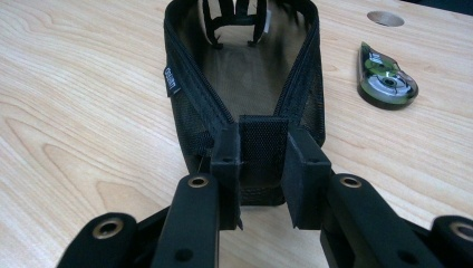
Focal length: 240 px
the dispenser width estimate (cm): 5.7
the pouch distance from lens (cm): 24.0
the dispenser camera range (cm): 22.7
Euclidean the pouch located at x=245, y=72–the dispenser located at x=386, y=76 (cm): 13.3
